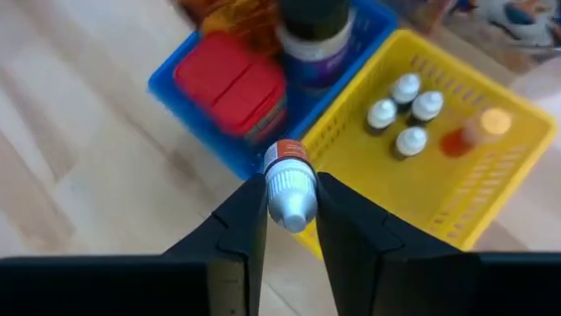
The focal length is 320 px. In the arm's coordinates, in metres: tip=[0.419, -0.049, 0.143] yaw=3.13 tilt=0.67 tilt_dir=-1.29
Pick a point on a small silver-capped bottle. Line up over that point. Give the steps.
Small silver-capped bottle: at (289, 189)
Spot straight below the gripper: (297, 190)
Error right in the image ≈ -0.001 m
Error up in the image ≈ -0.001 m
Image right, in the arm's axes = (cos(yaw), sin(yaw)) = (cos(3.13), sin(3.13)) = (-1.000, 0.012)
Image up, in the arm's axes = (-sin(yaw), cos(yaw)) = (-0.012, -1.000)
Move = error right × image right + error up × image up = -0.001 × (-1.000, 0.012) + (-0.001) × (-0.012, -1.000) = (0.001, 0.001) m
New position = tip + move = (0.419, -0.049) + (0.001, 0.001) = (0.420, -0.048) m
Length of the move = √(0.001² + 0.001²) = 0.001 m
Lined up already (within 0.02 m)? 0.001 < 0.02, so yes
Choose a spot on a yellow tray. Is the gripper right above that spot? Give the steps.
Yellow tray: at (506, 173)
Spot straight below the gripper: (297, 190)
Error right in the image ≈ 0.111 m
Error up in the image ≈ 0.018 m
Image right, in the arm's axes = (cos(yaw), sin(yaw)) = (cos(3.13), sin(3.13)) = (-1.000, 0.012)
Image up, in the arm's axes = (-sin(yaw), cos(yaw)) = (-0.012, -1.000)
Move = error right × image right + error up × image up = 0.111 × (-1.000, 0.012) + 0.018 × (-0.012, -1.000) = (-0.111, -0.017) m
New position = tip + move = (0.419, -0.049) + (-0.111, -0.017) = (0.308, -0.066) m
Length of the move = √((-0.111)² + (-0.017)²) = 0.112 m
Lined up (within 0.02 m)? 0.112 ≥ 0.02, so no
